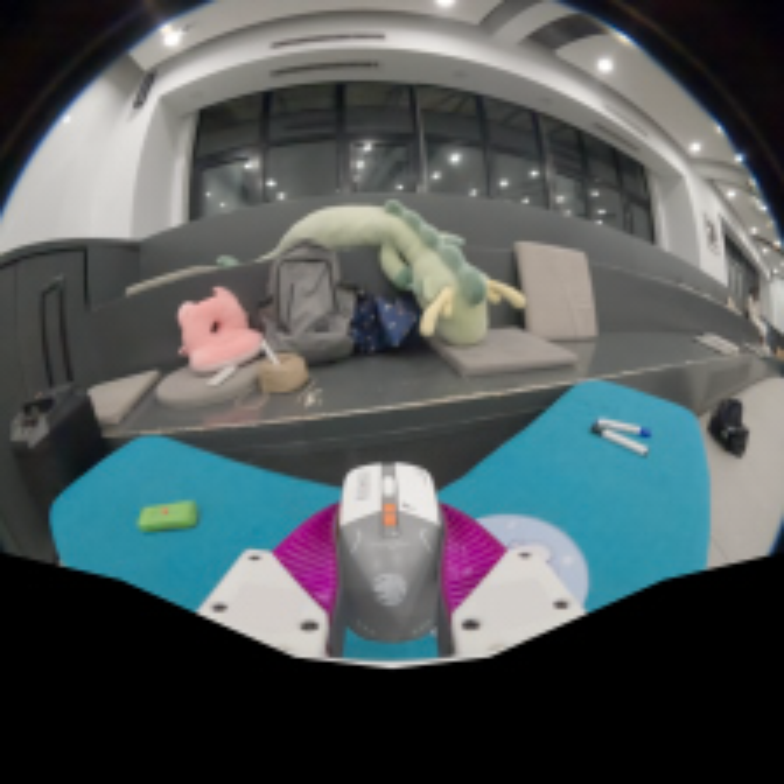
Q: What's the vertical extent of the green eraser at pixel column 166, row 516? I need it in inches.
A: 0.9
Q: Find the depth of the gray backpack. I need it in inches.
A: 38.6
